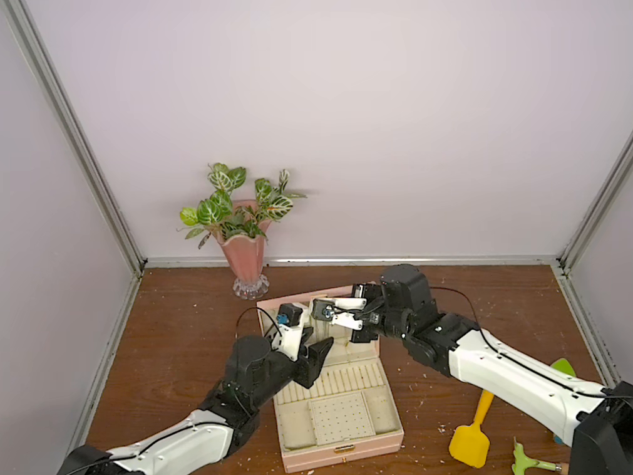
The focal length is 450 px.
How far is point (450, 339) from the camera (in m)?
0.613
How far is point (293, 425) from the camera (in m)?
0.888
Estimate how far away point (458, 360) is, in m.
0.595
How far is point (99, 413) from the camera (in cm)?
97.3
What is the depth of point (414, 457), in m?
0.895
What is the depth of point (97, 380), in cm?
106.5
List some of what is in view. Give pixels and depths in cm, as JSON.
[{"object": "potted plant pink vase", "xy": [240, 227], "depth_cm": 103.4}, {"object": "green toy rake", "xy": [518, 470], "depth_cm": 86.5}]
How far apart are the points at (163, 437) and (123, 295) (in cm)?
81.2
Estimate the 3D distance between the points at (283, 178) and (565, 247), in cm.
79.0
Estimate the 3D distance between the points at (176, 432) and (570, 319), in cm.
97.4
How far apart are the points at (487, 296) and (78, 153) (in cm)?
101.7
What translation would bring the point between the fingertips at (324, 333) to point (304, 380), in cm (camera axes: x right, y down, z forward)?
-3.3, 7.4, -7.1
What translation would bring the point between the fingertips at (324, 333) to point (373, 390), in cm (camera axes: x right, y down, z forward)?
9.9, 11.8, 6.7
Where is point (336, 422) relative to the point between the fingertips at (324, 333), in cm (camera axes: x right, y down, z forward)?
2.4, 17.0, 2.0
